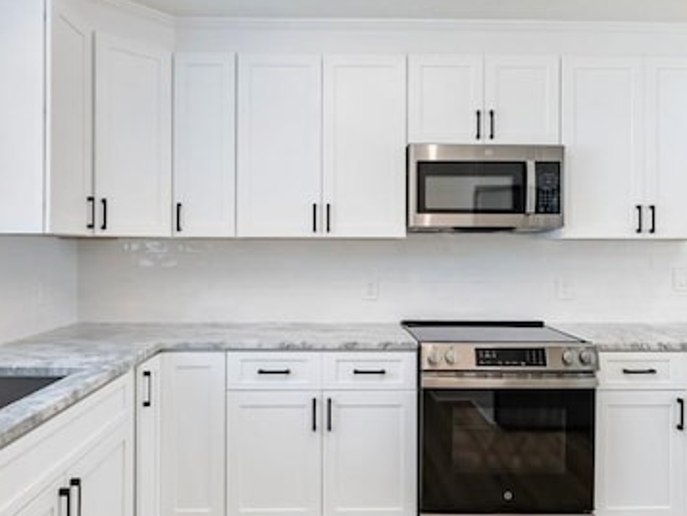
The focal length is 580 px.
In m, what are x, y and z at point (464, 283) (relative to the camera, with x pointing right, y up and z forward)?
(0.65, -0.14, 3.19)

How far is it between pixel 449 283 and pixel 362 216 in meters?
0.67

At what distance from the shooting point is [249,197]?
2845 millimetres

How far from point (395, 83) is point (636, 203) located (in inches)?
52.6

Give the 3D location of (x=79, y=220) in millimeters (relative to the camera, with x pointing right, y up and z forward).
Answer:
(-1124, 162, 2458)

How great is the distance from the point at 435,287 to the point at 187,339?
134cm

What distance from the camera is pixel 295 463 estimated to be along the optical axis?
8.48 ft

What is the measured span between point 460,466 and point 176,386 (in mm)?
1275

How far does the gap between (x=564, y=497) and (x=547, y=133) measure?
5.48 ft

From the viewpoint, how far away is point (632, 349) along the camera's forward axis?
2.63 m

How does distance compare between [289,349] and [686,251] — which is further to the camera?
[686,251]

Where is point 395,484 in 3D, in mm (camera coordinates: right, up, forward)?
(226, -989, 2605)

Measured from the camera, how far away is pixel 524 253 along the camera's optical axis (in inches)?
126

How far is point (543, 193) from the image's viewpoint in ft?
9.19

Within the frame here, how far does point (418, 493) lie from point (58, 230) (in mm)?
1868

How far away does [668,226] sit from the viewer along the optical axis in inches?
116

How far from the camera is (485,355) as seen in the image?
2.52 metres

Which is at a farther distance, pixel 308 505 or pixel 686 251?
pixel 686 251

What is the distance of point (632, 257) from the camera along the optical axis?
3.23 m

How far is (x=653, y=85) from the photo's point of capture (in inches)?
115

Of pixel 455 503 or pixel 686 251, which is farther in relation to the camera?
pixel 686 251
